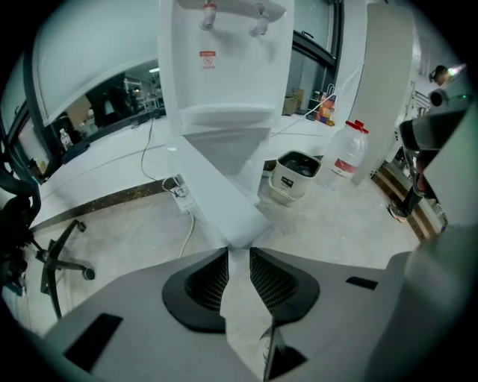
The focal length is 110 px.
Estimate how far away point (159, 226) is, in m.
0.467
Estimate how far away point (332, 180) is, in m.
0.654
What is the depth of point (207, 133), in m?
0.266
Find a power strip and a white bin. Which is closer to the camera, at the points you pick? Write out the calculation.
Power strip: pixel (180, 190), depth ≈ 59.7 cm
White bin: pixel (293, 175), depth ≈ 45.4 cm
Comparison: 45.4 < 59.7
Closer: white bin
